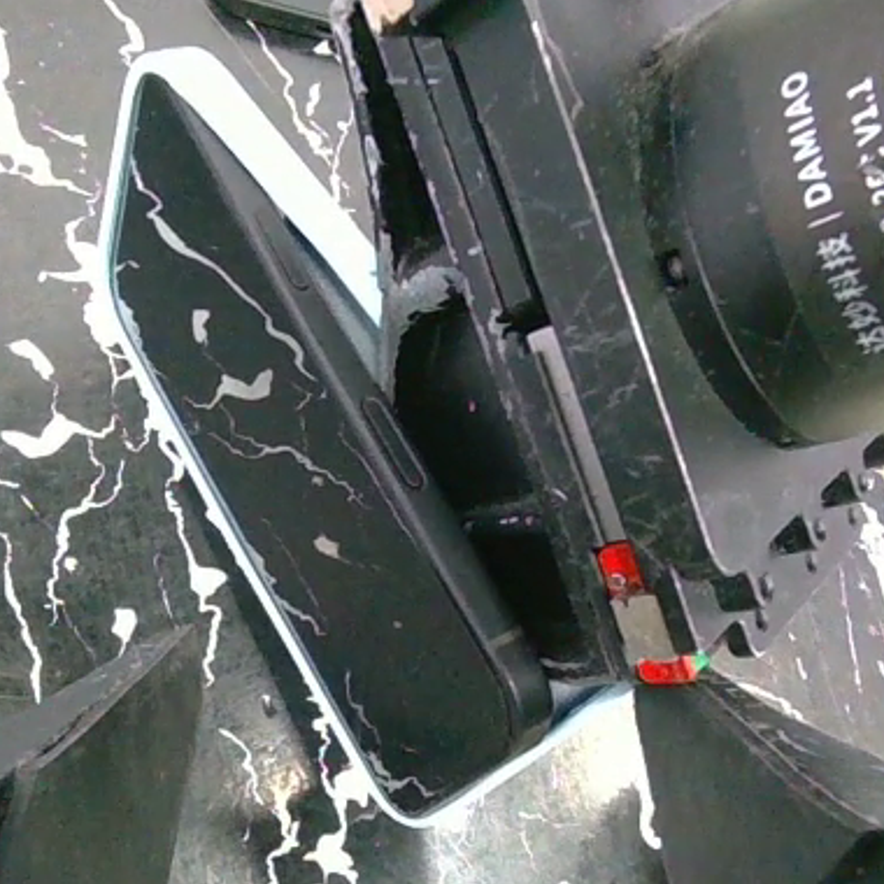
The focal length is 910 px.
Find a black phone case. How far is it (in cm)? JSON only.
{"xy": [247, 331], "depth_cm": 16.2}
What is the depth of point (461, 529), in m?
0.145
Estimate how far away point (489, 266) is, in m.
0.114
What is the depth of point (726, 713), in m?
0.111
